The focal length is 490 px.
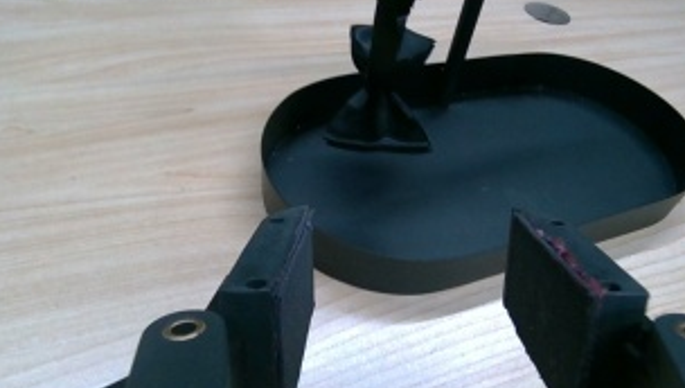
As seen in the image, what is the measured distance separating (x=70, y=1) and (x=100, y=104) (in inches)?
5.58

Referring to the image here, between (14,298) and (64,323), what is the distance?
2.7cm

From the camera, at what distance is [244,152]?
0.305m

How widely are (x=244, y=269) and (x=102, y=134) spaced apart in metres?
0.260

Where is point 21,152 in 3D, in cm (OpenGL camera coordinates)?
(-18.0, 2.3, -28.3)

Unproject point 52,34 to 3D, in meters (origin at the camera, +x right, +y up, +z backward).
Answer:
(-0.209, 0.115, -0.368)

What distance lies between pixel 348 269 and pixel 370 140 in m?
0.067

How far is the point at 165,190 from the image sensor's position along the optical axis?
0.275 meters

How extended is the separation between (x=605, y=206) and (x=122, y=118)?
310 millimetres

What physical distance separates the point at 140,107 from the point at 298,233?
26.7 cm

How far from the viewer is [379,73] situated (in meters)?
0.249

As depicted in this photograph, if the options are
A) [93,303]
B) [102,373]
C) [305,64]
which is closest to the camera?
[102,373]

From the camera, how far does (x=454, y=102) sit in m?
0.364

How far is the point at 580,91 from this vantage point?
385mm

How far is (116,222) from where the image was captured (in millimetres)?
256

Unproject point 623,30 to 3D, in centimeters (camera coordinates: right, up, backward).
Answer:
(29.0, 16.9, -49.9)

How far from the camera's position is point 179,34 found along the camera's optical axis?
15.27 inches

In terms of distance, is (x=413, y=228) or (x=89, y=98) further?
(x=89, y=98)

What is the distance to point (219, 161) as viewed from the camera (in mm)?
296

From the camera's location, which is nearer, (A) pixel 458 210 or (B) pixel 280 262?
(B) pixel 280 262

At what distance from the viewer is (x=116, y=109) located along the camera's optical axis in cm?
31.9

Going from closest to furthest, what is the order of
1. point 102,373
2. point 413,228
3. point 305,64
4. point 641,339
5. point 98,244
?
point 641,339
point 102,373
point 98,244
point 413,228
point 305,64

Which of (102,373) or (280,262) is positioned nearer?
(280,262)
